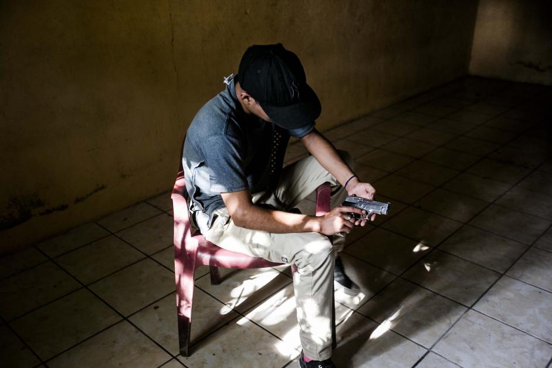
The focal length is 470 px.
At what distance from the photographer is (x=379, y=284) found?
2258 millimetres

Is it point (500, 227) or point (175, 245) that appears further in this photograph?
point (500, 227)

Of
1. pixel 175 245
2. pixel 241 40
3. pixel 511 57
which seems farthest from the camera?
pixel 511 57

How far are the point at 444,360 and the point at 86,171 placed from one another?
211cm

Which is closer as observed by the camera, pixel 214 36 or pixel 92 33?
pixel 92 33

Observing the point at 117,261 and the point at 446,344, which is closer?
the point at 446,344

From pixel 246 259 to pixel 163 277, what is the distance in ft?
2.58

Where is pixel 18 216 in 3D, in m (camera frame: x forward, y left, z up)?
(2.52, 1.38, -0.17)

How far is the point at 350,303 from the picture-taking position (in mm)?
2143

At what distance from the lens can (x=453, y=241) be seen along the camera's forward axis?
257 cm

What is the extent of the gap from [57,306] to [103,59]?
4.34 feet

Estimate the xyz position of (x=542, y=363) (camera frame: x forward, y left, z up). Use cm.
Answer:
(179, -101, -68)

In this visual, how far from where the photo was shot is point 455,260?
2.42 meters

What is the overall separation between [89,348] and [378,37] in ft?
11.8

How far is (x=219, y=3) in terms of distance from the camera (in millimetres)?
3045

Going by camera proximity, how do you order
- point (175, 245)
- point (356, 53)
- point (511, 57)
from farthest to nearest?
point (511, 57), point (356, 53), point (175, 245)

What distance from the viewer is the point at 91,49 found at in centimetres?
255

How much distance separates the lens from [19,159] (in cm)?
244

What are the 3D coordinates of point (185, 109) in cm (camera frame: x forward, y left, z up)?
(309, 59, 49)

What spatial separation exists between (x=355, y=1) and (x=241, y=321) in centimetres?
301

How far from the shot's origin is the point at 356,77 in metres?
4.32

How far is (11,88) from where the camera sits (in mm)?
2324

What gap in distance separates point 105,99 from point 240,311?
57.0 inches
